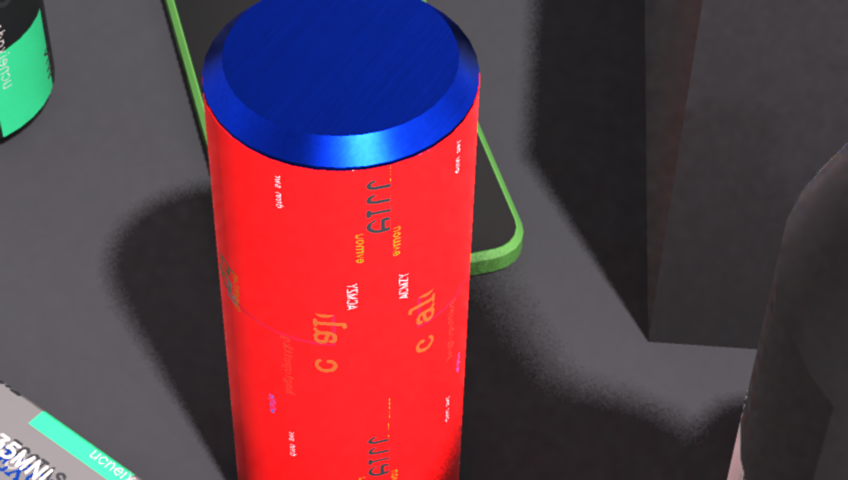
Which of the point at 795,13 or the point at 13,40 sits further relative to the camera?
the point at 13,40

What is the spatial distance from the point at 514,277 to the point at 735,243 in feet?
0.223

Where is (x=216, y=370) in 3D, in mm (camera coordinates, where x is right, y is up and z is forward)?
(-53, -33, 474)

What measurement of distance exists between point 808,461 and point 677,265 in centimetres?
22.1

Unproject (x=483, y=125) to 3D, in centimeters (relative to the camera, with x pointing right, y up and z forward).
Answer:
(1.7, 3.3, 53.9)

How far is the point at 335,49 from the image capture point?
35.5cm

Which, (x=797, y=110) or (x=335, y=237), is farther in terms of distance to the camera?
(x=797, y=110)

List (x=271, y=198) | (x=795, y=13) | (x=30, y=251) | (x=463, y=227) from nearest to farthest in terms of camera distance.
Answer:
(x=271, y=198) < (x=463, y=227) < (x=795, y=13) < (x=30, y=251)

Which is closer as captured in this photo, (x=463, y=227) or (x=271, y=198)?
(x=271, y=198)

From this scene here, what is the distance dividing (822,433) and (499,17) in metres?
0.349

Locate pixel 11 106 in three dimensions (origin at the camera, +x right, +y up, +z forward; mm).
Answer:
(-114, 37, 519)

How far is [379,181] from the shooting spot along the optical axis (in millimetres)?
343

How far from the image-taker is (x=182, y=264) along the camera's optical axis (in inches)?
19.64

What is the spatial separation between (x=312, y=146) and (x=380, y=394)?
70 millimetres

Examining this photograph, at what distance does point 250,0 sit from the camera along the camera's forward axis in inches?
22.16

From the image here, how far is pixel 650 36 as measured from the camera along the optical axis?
1.789 feet

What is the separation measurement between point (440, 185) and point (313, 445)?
0.076 metres

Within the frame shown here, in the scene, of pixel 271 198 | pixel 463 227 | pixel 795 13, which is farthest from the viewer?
pixel 795 13

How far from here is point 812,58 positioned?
16.17 inches

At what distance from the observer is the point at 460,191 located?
0.363 meters

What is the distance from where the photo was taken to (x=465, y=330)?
404 millimetres

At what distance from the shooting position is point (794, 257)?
24.4 centimetres
